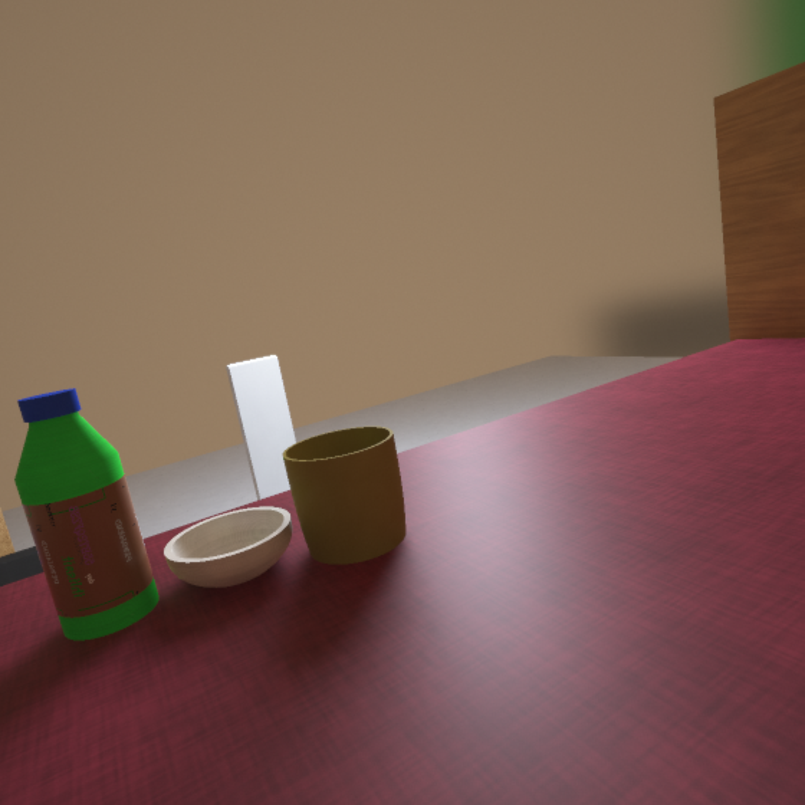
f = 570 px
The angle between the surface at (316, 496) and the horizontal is 89 degrees.
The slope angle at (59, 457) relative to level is 63 degrees.
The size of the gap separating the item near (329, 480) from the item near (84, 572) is 0.097 metres.
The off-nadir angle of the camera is 79 degrees.
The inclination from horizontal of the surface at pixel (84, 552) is 90 degrees.
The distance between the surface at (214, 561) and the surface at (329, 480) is 0.085 metres.
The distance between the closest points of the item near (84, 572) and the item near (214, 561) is 0.010 metres.
